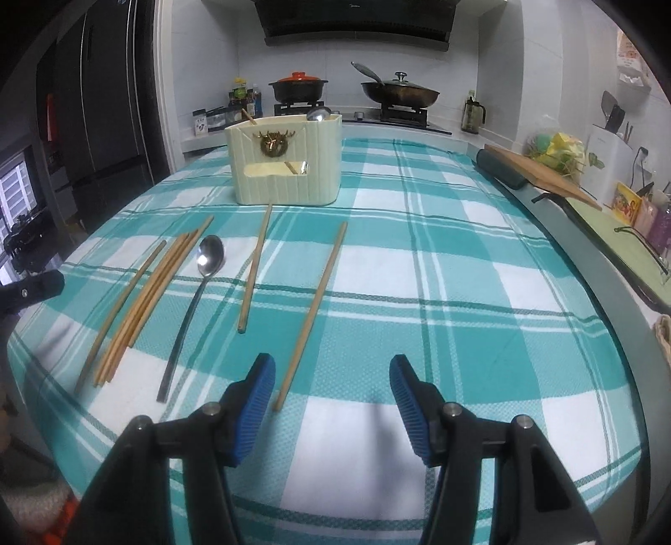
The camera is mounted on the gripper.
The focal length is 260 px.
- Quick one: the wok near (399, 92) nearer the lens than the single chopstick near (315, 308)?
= no
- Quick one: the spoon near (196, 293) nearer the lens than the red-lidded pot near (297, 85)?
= yes
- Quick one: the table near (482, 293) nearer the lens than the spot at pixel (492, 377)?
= no
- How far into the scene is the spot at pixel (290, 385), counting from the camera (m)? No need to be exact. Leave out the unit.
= 0.16
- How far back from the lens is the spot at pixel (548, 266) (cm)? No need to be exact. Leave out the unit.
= 25
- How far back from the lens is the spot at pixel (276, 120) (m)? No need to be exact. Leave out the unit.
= 0.37
